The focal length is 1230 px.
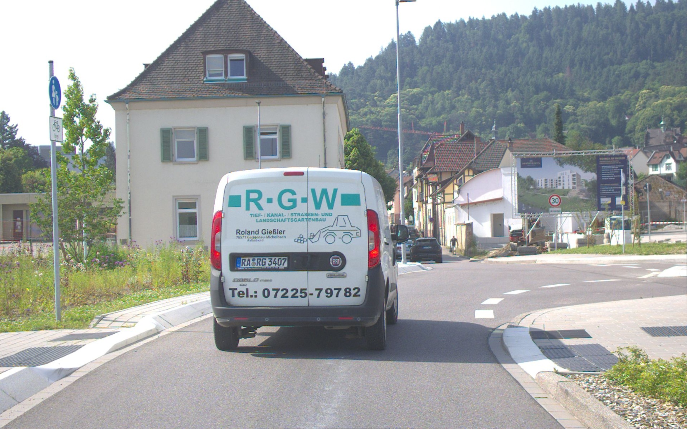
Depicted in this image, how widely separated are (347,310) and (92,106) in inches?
1088

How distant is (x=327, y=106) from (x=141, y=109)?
31.1 ft

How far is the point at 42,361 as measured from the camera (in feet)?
38.1

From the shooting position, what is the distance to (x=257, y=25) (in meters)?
64.8

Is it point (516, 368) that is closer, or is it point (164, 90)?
point (516, 368)

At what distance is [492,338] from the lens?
13.8 m

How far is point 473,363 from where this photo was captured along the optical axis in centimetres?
1147

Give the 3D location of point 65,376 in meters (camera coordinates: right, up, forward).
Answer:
(-2.35, -1.41, 10.42)

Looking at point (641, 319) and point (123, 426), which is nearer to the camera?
point (123, 426)

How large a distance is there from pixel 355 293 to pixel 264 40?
53.6 metres

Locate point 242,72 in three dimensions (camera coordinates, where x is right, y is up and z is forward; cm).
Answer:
(-510, 707, 6307)

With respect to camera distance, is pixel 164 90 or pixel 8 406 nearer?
pixel 8 406

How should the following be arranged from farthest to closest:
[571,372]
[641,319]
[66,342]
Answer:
[641,319] → [66,342] → [571,372]

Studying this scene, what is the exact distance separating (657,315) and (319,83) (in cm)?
4826

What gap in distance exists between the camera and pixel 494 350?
12.5 metres

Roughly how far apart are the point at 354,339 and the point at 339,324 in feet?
0.68

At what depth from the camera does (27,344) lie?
1338 cm

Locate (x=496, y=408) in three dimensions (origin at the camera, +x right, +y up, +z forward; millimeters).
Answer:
(1145, -1447, 9018)

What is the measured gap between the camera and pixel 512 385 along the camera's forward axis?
33.0 ft

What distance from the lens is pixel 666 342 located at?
1238cm

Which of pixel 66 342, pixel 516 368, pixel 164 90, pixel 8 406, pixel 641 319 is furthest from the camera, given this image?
pixel 164 90

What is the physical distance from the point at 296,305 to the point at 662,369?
3643 millimetres

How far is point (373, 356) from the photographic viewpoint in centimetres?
1196
